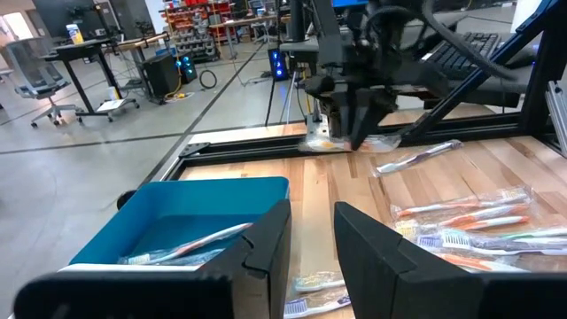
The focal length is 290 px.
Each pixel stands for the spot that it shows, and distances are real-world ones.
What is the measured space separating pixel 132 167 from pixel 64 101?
2687mm

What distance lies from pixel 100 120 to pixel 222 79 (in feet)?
6.230

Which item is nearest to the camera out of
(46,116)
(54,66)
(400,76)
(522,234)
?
(400,76)

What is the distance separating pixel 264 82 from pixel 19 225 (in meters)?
3.244

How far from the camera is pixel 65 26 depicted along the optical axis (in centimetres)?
331.4

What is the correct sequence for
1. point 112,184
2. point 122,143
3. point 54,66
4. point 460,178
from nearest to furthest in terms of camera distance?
point 460,178
point 112,184
point 122,143
point 54,66

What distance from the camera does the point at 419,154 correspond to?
1.798ft

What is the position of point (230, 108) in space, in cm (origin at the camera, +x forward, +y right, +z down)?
(356.5, -68.6, -66.3)

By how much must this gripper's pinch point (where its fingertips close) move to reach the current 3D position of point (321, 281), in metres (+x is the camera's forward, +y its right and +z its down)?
(0.239, 0.033, 0.126)

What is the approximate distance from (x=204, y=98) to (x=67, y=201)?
7.454ft

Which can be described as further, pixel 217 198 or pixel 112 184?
pixel 112 184

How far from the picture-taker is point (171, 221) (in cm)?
49.5

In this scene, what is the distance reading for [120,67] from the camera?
4697 millimetres

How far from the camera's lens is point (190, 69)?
183.86 inches

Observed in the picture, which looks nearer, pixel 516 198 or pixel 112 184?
pixel 516 198

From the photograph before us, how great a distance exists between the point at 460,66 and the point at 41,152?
410.9 cm

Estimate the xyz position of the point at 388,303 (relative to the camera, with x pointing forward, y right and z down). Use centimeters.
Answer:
(6.3, 2.2, 3.1)

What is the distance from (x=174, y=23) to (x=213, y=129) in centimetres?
281.1

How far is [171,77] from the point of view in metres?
4.264

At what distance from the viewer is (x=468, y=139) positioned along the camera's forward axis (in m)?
0.576

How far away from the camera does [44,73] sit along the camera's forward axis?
3.565 m

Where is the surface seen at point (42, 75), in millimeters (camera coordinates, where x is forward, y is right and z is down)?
(3540, -3042, -1075)

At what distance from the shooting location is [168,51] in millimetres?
4389

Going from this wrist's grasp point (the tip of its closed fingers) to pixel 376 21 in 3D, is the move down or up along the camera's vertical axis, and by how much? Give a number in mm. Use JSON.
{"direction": "up", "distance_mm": 191}

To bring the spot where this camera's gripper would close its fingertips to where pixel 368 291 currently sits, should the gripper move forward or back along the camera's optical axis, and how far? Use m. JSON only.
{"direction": "back", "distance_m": 0.036}

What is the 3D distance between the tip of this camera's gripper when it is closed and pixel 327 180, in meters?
0.430

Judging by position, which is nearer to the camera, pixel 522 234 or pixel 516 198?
pixel 522 234
